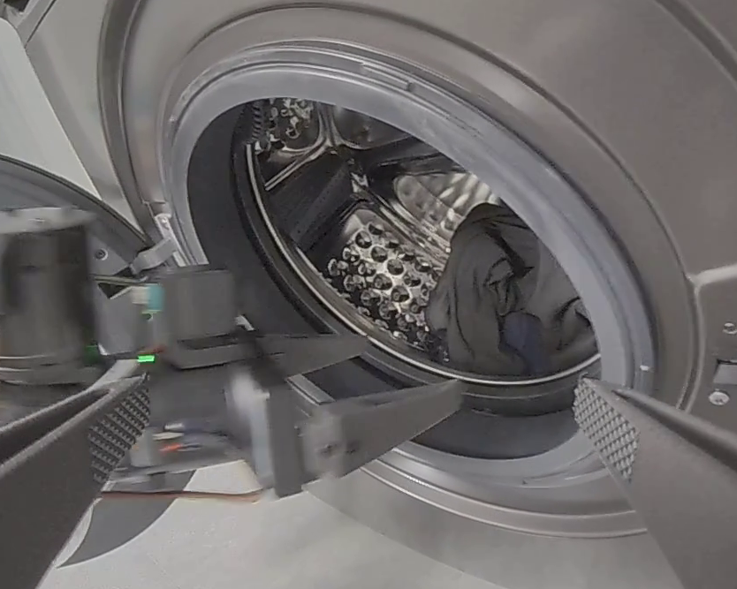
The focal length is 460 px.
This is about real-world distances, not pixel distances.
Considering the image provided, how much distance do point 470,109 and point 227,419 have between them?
16.9 centimetres

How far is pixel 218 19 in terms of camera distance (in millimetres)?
179

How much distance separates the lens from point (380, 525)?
612mm

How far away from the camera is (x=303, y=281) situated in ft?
1.423

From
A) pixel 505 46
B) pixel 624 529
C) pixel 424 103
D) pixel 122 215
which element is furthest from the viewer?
pixel 122 215

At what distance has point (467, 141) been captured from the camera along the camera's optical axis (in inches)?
5.97

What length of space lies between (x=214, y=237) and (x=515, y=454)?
0.879 feet

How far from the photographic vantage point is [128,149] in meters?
0.319

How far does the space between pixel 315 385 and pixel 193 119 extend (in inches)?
10.02

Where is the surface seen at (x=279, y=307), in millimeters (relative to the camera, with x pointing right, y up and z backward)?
(-78, -13, -413)

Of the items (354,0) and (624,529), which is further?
(624,529)

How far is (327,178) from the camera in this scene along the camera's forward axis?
56.9 centimetres

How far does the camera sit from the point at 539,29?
0.371ft

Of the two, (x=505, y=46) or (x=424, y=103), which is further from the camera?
(x=424, y=103)

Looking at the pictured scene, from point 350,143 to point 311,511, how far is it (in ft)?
1.831

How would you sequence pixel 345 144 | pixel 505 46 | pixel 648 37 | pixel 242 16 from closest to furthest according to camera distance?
pixel 648 37 → pixel 505 46 → pixel 242 16 → pixel 345 144

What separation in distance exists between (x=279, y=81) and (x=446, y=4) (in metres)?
0.085

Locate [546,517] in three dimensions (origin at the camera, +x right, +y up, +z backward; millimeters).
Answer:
(129, -171, -330)

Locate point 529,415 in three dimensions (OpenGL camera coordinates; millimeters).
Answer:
(116, -92, -337)

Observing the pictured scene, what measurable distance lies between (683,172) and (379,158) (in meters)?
0.495

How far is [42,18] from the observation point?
0.832 feet

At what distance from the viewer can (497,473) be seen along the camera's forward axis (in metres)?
0.320

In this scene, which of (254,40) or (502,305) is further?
(502,305)
